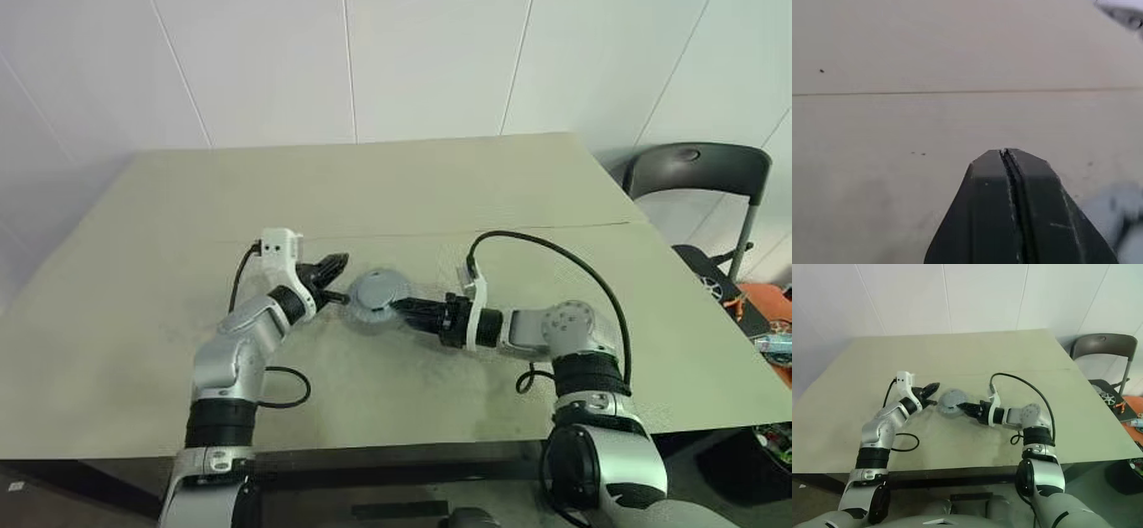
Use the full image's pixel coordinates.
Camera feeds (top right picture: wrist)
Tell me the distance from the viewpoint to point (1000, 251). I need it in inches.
2.4 inches
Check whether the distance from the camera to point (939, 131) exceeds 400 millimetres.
no
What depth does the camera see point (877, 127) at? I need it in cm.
24.6 centimetres
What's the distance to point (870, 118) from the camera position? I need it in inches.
9.8 inches
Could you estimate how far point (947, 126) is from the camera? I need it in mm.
274 millimetres
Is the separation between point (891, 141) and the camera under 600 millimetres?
yes
